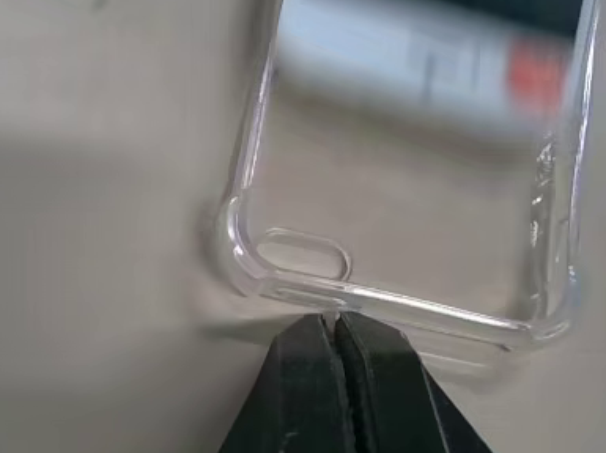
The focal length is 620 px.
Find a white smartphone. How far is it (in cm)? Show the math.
Pixel: (461, 27)
Opposite edges: (277, 34), (591, 34)
Apparent span = 591 - 277 = 314 px
Actual span ≈ 5.7 cm
Depth = focal length · actual span / apparent span = 620 · 5.7 / 314 = 11.3 cm
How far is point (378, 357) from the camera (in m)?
0.078
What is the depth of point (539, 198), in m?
0.112
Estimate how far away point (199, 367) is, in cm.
9.8
